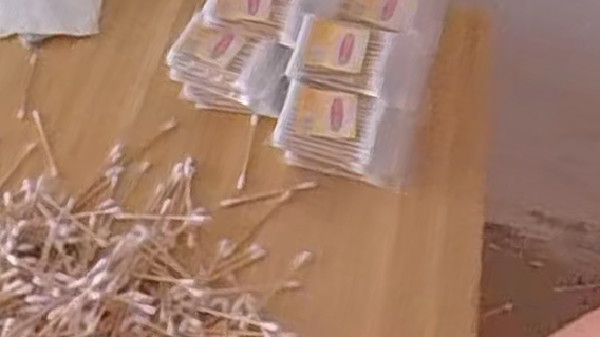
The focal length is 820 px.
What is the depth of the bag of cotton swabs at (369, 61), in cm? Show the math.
Edges: (295, 42), (427, 76)
Real span ≈ 9.4 cm
Span in pixels = √((427 - 295)² + (76 - 42)²) = 136 px
Depth = focal length × real span / span in pixels = 820 × 9.4 / 136 = 56.7 cm
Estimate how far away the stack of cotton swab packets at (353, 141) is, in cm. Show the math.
Edges: (276, 120), (412, 154)
Real span ≈ 9.4 cm
Span in pixels = √((412 - 276)² + (154 - 120)²) = 140 px
Depth = focal length × real span / span in pixels = 820 × 9.4 / 140 = 55.1 cm
